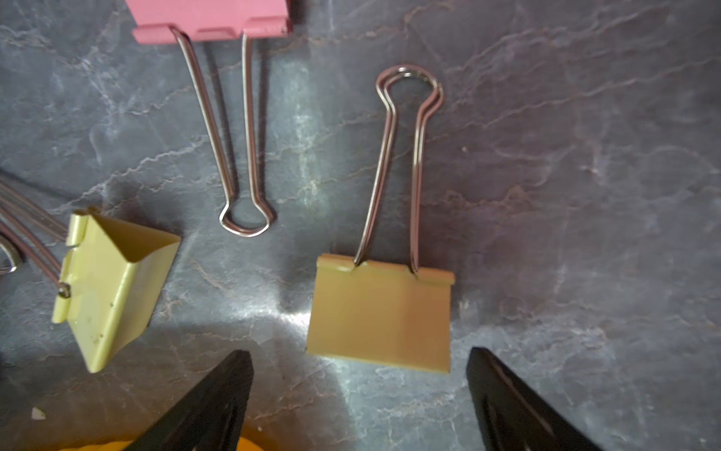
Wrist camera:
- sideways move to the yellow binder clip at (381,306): right by 0.009 m
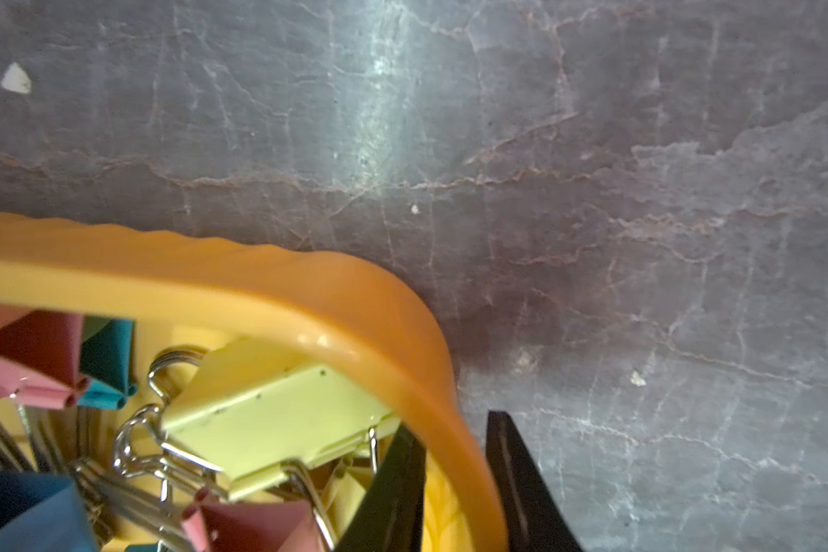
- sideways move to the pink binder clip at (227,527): left by 0.063 m
